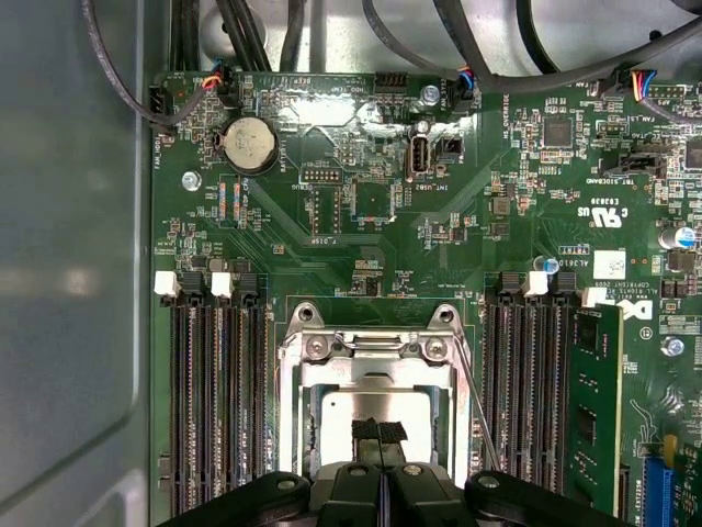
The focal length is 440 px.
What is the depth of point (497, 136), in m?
0.173
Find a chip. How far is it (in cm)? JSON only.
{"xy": [556, 126], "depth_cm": 17.3}
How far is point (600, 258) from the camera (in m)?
0.174
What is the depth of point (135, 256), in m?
0.166
